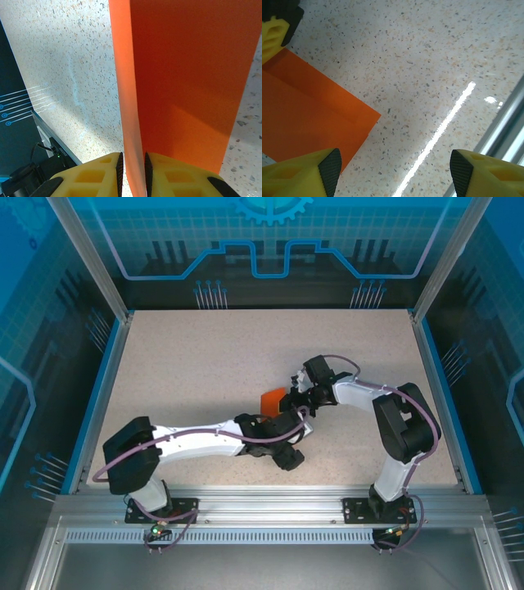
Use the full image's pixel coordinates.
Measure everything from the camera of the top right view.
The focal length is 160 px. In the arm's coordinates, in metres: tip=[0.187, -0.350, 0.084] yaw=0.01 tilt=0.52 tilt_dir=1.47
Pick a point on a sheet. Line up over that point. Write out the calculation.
Sheet: at (307, 111)
Where the gripper would land: (391, 134)
Gap right in the image ≈ -0.086 m
Gap up in the image ≈ 0.024 m
Image right, in the arm's axes = (cos(yaw), sin(yaw)) = (cos(0.01), sin(0.01)) = (1.000, 0.010)
Image up, in the arm's axes = (-sin(yaw), cos(yaw)) = (-0.010, 1.000)
Move = gap right × image right + gap up × image up = -0.086 × (1.000, 0.010) + 0.024 × (-0.010, 1.000) = (-0.086, 0.023) m
Target = tip + move = (0.187, -0.350) + (-0.086, 0.023) = (0.101, -0.327) m
Length of the move = √((-0.086)² + 0.023²) = 0.089 m
Lined up already (within 0.02 m)? 0.089 ≥ 0.02, so no
